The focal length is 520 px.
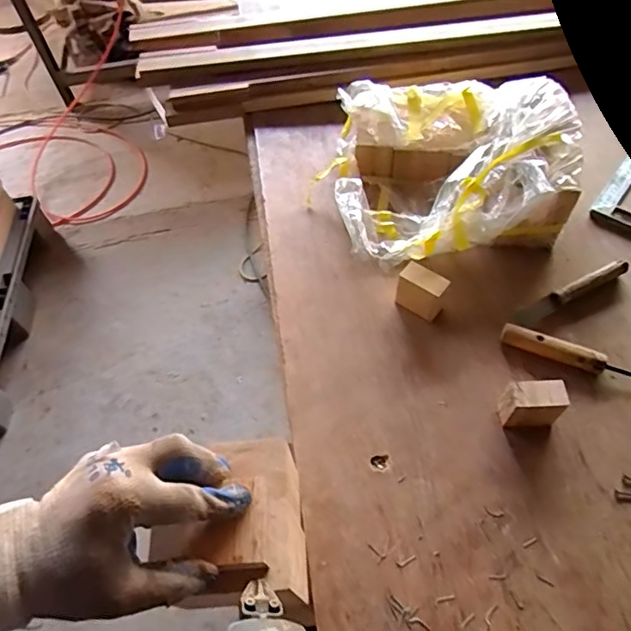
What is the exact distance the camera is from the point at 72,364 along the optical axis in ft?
4.877

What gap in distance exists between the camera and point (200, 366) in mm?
1477

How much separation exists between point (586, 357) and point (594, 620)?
0.280 metres

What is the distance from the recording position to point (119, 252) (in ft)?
5.771

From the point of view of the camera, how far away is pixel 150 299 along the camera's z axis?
5.361 ft

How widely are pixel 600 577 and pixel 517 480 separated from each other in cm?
11.5

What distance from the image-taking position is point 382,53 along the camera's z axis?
0.915 meters

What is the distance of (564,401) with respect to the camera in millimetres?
559

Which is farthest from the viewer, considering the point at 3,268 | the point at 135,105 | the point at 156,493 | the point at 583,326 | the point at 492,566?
the point at 135,105

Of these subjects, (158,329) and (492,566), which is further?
(158,329)

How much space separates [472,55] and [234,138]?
1273mm

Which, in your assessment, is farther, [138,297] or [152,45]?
[138,297]

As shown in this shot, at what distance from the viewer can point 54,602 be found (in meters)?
0.312

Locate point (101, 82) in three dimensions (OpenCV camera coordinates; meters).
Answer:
(-0.877, -0.955, 2.118)

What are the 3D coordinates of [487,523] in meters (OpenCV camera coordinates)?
(0.183, 0.221, 0.548)

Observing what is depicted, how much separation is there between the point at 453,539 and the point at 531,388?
18.3cm

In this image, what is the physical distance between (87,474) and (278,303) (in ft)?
1.328

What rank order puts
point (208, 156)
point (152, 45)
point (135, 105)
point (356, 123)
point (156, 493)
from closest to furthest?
point (156, 493) → point (356, 123) → point (152, 45) → point (208, 156) → point (135, 105)

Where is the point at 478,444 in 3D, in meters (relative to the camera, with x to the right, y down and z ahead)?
(0.188, 0.149, 0.595)

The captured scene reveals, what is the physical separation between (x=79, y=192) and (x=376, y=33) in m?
1.381

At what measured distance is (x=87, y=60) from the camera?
2243mm

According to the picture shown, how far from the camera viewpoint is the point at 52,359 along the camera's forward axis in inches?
59.34

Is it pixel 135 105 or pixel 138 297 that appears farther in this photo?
pixel 135 105
